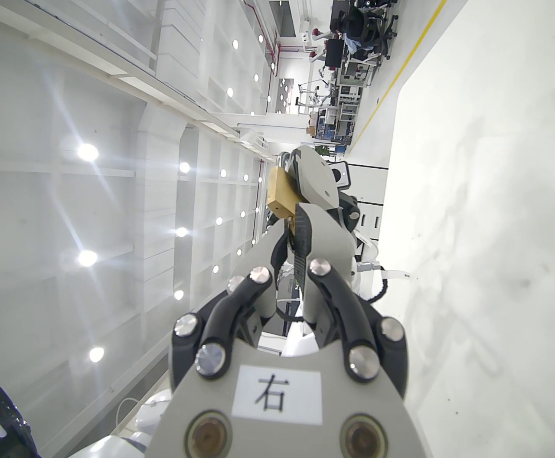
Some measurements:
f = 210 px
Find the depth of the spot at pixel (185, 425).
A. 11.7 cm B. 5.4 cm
B.
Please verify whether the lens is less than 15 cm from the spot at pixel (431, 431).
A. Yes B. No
B.
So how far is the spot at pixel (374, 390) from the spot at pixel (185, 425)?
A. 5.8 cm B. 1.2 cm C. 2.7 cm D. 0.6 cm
A.
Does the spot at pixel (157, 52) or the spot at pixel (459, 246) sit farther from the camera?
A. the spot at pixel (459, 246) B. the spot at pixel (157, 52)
B.
